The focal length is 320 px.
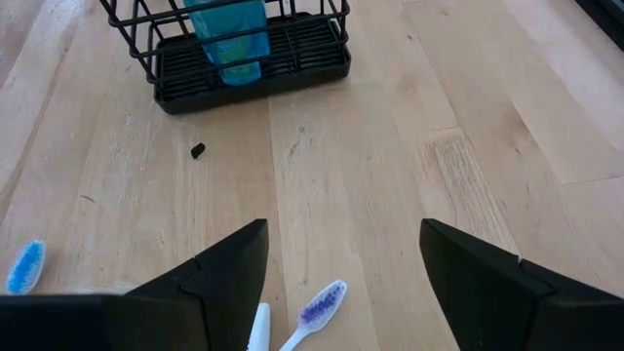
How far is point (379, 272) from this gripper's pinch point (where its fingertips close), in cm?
9.0

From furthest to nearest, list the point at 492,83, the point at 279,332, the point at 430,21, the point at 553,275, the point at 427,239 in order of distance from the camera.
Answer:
the point at 430,21, the point at 492,83, the point at 279,332, the point at 427,239, the point at 553,275

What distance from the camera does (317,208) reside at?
207mm

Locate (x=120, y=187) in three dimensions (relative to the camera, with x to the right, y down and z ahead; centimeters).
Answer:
(-13.7, 0.8, 22.1)

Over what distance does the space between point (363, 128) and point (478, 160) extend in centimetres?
8.4

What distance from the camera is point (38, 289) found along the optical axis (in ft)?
0.615

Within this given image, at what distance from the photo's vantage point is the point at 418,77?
10.31 inches

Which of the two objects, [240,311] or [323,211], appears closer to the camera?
[240,311]

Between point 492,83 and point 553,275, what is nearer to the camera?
point 553,275

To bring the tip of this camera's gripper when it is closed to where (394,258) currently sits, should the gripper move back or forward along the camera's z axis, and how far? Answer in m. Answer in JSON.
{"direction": "forward", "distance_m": 0.079}

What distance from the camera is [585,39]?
0.910 feet

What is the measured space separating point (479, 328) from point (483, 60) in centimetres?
26.1

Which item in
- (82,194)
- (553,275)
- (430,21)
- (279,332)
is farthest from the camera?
(430,21)

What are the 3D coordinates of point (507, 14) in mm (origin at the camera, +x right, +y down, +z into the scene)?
(188, -157, 300)

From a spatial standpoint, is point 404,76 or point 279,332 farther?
point 404,76

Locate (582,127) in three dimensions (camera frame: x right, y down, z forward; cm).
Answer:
(20.0, -3.6, 23.0)

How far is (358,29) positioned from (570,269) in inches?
9.82

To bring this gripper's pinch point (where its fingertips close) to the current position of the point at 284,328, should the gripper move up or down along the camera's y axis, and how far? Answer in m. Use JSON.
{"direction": "down", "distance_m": 0.065}

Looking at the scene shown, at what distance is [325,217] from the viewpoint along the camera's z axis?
203 mm

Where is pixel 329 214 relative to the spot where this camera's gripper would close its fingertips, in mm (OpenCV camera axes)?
(0, 6, 95)

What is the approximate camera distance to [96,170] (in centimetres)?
22.9

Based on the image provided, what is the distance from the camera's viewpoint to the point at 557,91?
24.9cm

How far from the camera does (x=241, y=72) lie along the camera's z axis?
0.764ft

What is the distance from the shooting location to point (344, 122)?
9.51 inches

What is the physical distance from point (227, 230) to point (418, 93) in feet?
0.595

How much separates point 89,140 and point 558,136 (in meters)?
0.355

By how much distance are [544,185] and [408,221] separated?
0.098 m
